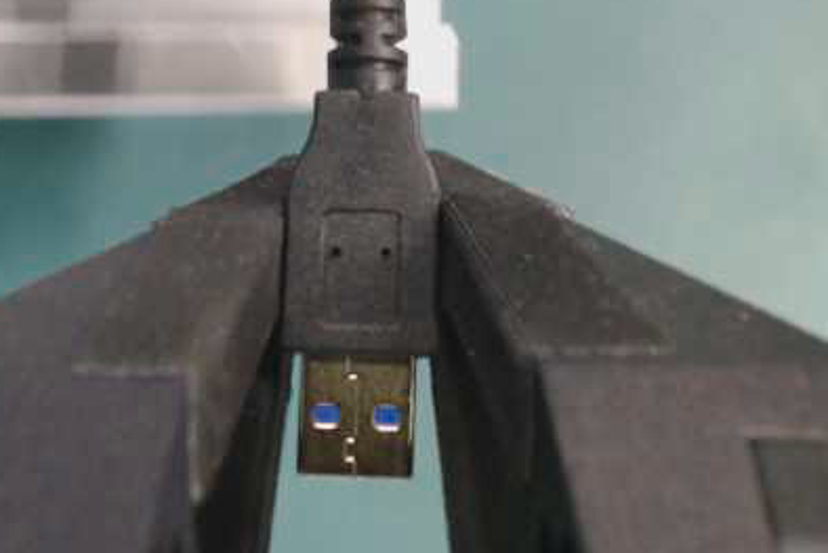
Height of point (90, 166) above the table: 0.0 inches
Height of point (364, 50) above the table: 3.3 inches
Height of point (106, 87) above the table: 1.1 inches
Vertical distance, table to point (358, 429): 3.8 inches
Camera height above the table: 8.2 inches
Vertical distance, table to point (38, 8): 1.1 inches
